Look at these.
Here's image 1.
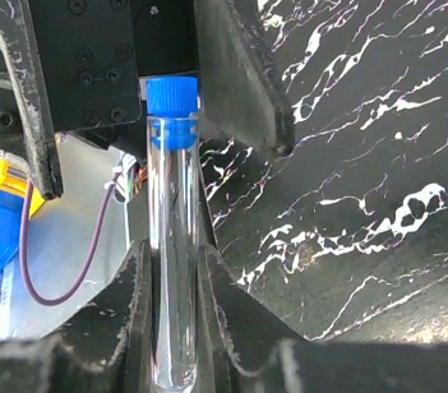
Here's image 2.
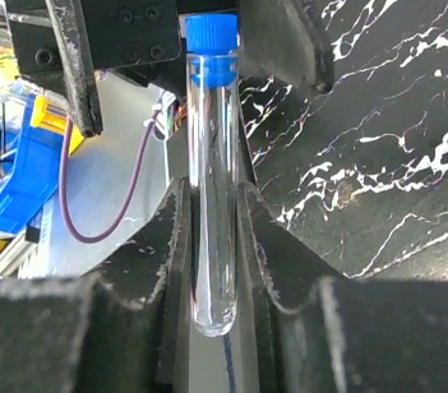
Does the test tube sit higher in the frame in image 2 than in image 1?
yes
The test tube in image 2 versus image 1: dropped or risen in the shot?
risen
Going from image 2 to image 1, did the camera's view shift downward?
no
